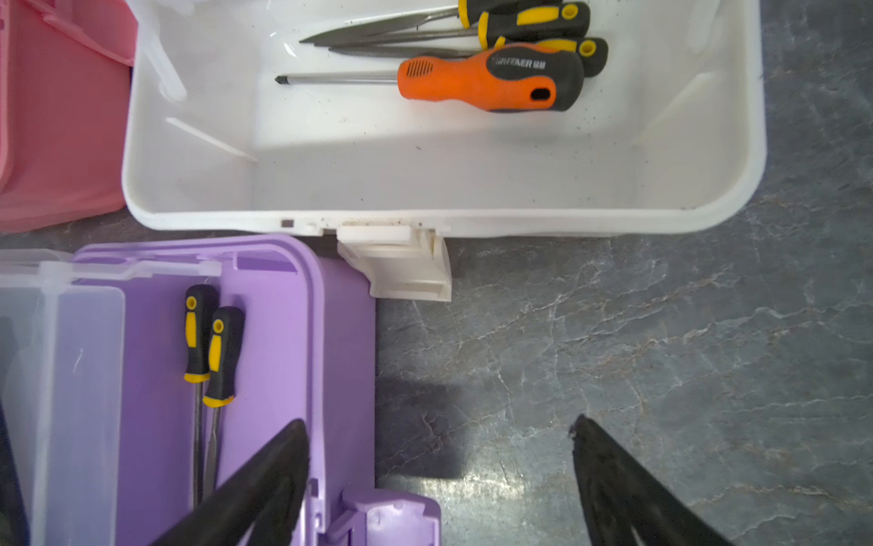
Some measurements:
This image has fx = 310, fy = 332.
1. vertical gripper-frame offset to the orange-handled screwdriver seen at [519, 76]?
Options: up by 9.9 cm | down by 9.9 cm
up by 9.9 cm
2. Should the TCP slide left or right to align with the black-handled screwdriver seen at [228, 319]?
Options: right | left
left
3. Work out how far left or right the orange-handled screwdriver seen at [519, 76] is from the claw.
Options: right by 4.0 cm | left by 4.0 cm
right by 4.0 cm
4. tcp to the orange-handled screwdriver seen at [519, 76] along the approach axis, how far
Options: 16.5 cm | 23.3 cm | 11.7 cm | 32.8 cm
11.7 cm
5. Tell me how far into the scene the black-handled screwdriver seen at [228, 319] sits, measured from the camera.
Options: 13.5 cm | 30.6 cm | 8.9 cm | 20.3 cm
20.3 cm
